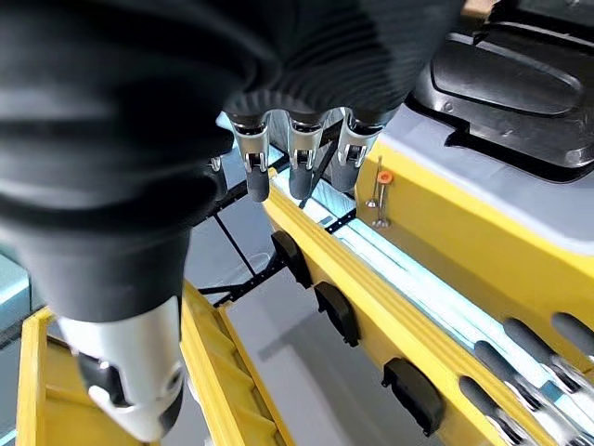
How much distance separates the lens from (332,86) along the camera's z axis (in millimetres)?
71

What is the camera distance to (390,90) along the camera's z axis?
7.6 cm

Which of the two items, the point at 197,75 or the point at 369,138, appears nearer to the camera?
the point at 197,75

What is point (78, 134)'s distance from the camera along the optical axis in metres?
0.039

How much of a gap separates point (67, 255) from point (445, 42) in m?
0.447

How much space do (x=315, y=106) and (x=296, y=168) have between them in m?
0.104

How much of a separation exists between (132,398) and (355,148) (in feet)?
0.431

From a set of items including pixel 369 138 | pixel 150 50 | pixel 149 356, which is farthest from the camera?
pixel 369 138

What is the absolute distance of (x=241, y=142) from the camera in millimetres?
151

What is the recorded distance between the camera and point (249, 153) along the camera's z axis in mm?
166

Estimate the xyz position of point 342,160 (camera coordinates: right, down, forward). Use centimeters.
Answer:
(3.3, -4.3, 16.2)

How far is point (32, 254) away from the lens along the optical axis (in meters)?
0.048

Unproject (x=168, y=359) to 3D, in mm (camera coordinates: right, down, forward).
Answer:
(-28, 30, 73)

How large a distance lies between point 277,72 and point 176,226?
0.037m

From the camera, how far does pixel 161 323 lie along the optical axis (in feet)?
0.215

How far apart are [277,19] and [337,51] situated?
1.8 cm

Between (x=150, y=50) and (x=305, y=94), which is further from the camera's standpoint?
(x=305, y=94)

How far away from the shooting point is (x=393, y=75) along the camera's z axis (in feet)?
0.231

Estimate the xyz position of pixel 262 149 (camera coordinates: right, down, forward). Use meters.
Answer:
(-0.012, -0.049, 0.163)

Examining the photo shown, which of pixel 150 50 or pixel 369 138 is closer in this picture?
pixel 150 50

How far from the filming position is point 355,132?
0.125 meters

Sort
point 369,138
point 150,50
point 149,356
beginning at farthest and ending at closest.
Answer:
point 369,138 > point 149,356 > point 150,50
